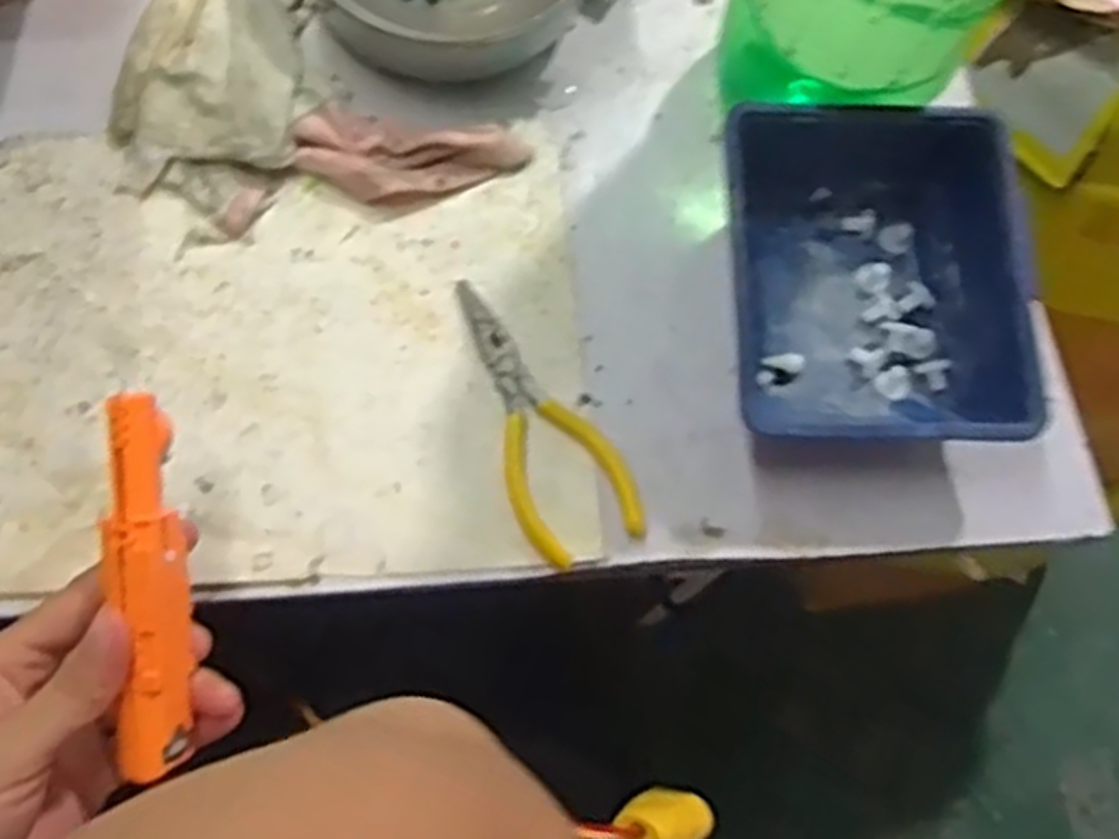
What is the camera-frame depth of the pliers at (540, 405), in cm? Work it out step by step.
Opposite edges: (459, 280), (574, 564)
True size across the line of sight: about 13.1 cm
Apparent size = sqrt((574 - 459)^2 + (564 - 280)^2) = 306 px
Focal length: about 1090 px
Depth = focal length * true size / apparent size = 1090 * 13.1 / 306 = 46.7 cm
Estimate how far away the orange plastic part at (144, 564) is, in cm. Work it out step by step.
Opposite edges: (132, 391), (161, 778)
True size across the line of sight: about 12.6 cm
Apparent size = sqrt((161 - 132)^2 + (778 - 391)^2) = 388 px
Depth = focal length * true size / apparent size = 1090 * 12.6 / 388 = 35.4 cm
